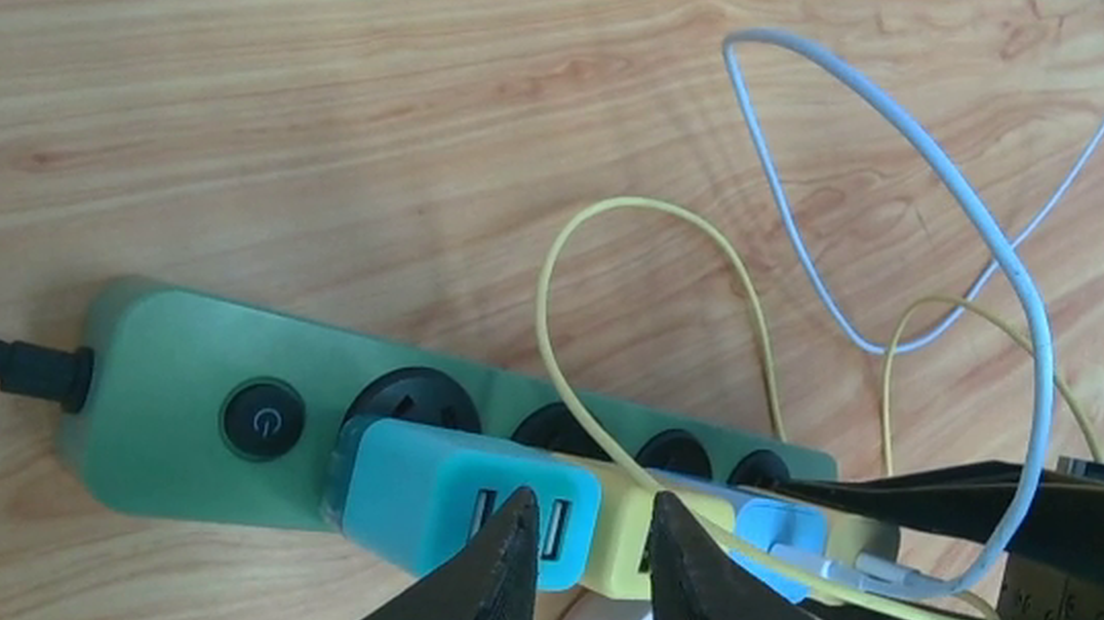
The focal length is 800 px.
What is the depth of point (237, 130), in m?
0.18
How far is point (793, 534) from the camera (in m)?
0.22
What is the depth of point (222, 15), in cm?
17.7
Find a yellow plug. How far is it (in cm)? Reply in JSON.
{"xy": [618, 569], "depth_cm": 17.2}
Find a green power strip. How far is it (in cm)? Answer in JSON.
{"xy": [148, 446], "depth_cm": 14.9}
